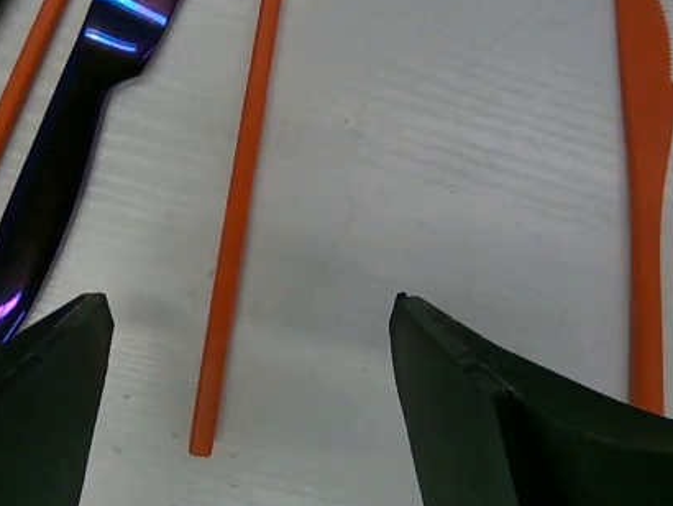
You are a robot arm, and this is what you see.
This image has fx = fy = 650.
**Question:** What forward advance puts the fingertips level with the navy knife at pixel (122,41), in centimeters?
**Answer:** 5.8 centimeters

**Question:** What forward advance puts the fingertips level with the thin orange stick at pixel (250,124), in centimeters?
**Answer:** 4.6 centimeters

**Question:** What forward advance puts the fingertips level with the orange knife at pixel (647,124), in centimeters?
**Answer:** 4.8 centimeters

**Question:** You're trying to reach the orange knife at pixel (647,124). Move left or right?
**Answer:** right

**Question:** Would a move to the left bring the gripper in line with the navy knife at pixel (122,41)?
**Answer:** yes

